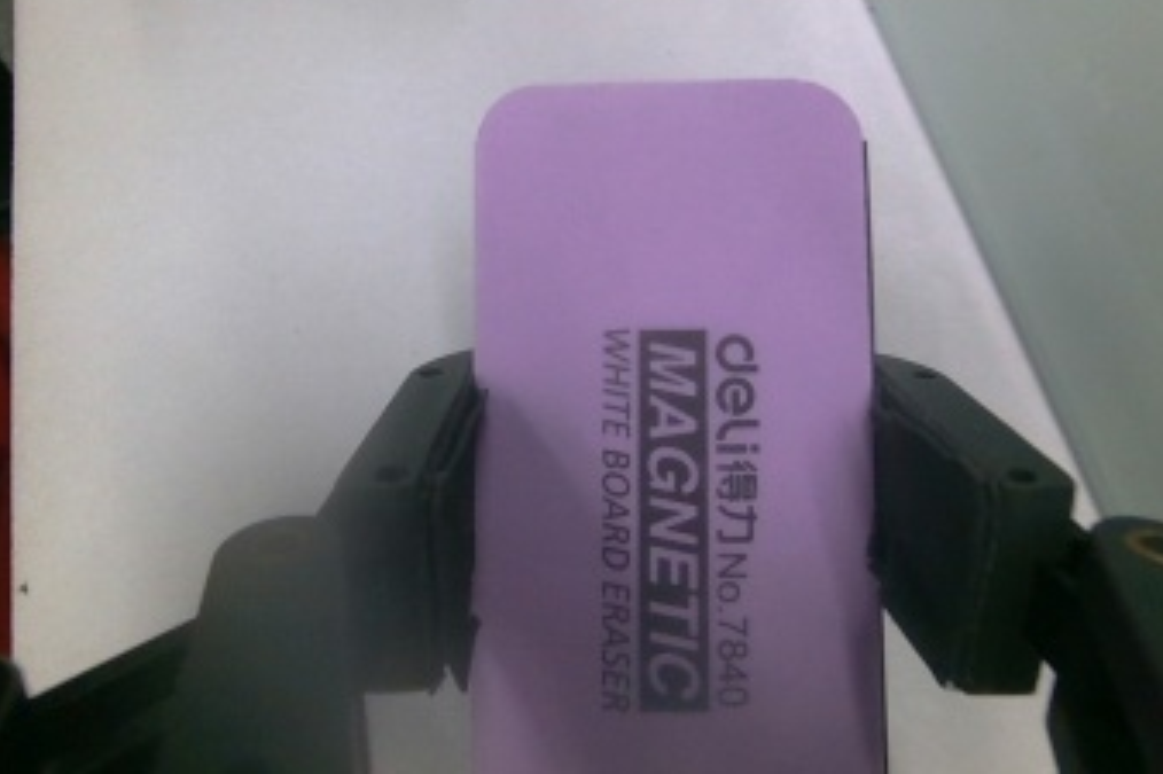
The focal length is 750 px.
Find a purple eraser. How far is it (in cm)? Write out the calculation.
Location: (679, 610)
Endpoints: (483, 428), (868, 428)
Size in the image = 868 - 483 = 385 px
Actual size ≈ 4.2 cm
Depth = focal length * actual size / size in the image = 750 * 4.2 / 385 = 8.2 cm
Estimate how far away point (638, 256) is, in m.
0.085
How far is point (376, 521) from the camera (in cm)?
6.8
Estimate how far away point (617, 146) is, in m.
0.088
